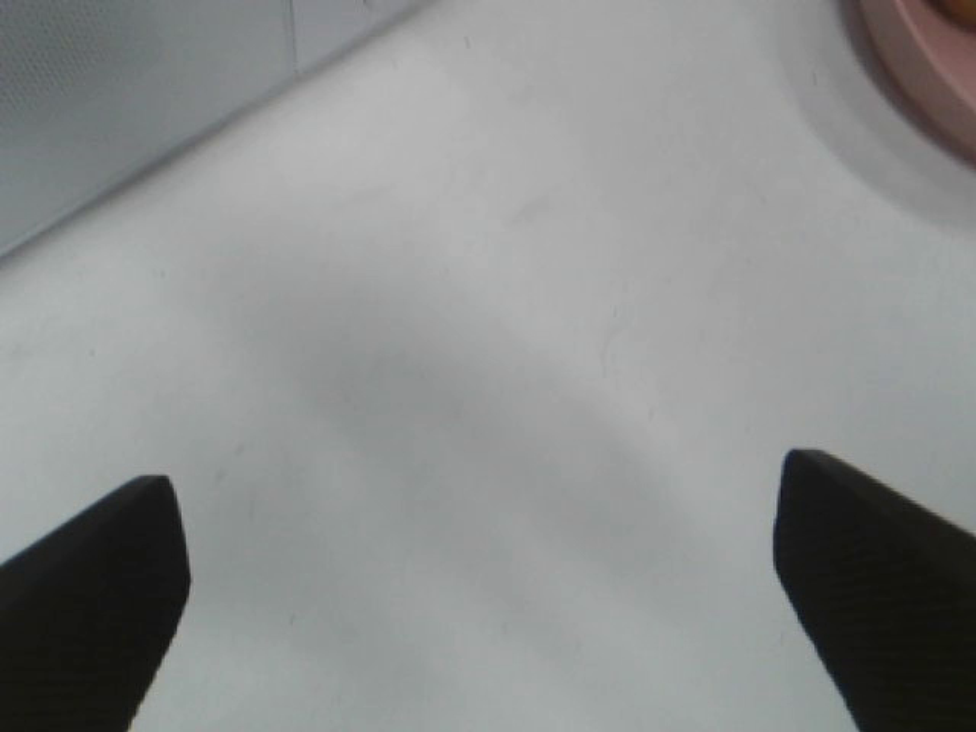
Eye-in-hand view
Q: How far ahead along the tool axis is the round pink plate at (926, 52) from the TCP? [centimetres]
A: 23.1
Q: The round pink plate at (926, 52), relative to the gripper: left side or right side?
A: right
